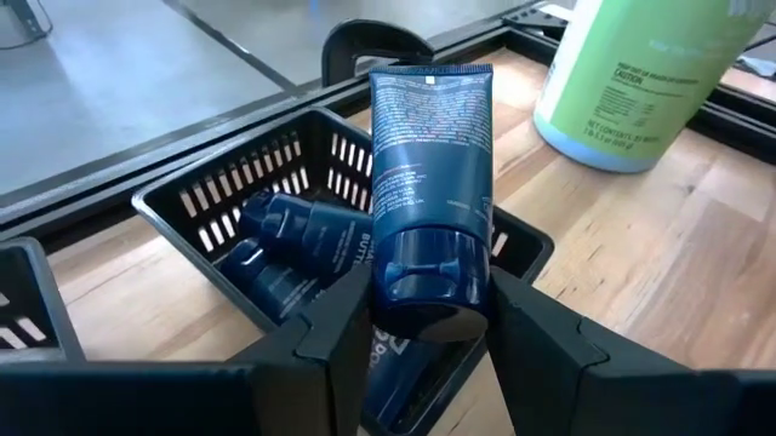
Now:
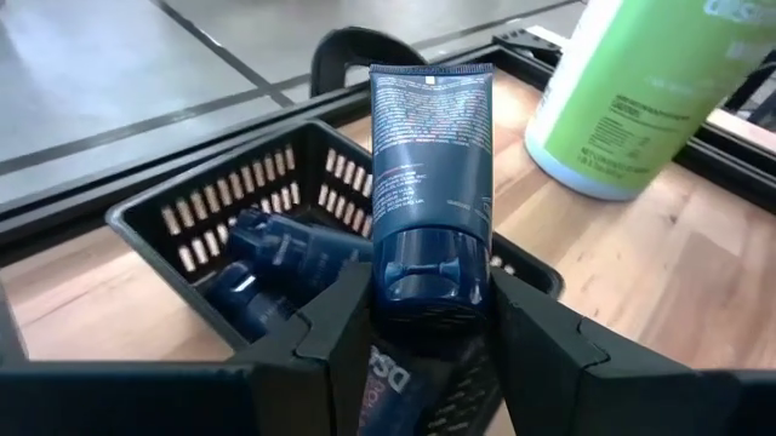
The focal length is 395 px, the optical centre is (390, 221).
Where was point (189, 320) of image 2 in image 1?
[211, 294]
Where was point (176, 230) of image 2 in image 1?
[194, 213]
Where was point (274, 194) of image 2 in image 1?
[284, 178]
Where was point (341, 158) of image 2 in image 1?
[343, 141]
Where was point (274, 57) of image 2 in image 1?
[298, 58]
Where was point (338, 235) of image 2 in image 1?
[338, 210]
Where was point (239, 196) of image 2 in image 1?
[250, 181]
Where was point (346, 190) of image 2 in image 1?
[350, 172]
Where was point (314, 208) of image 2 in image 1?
[323, 191]
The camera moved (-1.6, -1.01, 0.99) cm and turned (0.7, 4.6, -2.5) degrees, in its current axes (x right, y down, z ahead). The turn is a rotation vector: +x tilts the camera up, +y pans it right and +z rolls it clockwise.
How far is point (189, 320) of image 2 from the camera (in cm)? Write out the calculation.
In image 1: (211, 294)
Lens distortion: small
With the camera's turn undone = (211, 294) rotated by (-0.7, -4.6, 2.5) degrees = (167, 293)
Parallax in y = 293 - 320 = -27 px
Pixels from centre = 293 - 221 = 72 px
Depth = (focal length × move down - pixels from centre × move ahead) / parallax = (395 × (-1.01) - 72 × 0.99) / (-27) = (-398.95 - 71.28) / (-27) = -470.23 / (-27) = 17.4 cm
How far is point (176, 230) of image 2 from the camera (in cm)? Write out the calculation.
In image 1: (194, 213)
Lens distortion: small
With the camera's turn undone = (194, 213) rotated by (-0.7, -4.6, 2.5) degrees = (153, 208)
Parallax in x = 153 - 176 = -23 px
Pixels from centre = 153 - 390 = -237 px
Depth = (focal length × move right - pixels from centre × move ahead) / parallax = (395 × (-1.6) - (-237) × 0.99) / (-23) = (-632 - (-234.63)) / (-23) = -397.37 / (-23) = 17.3 cm
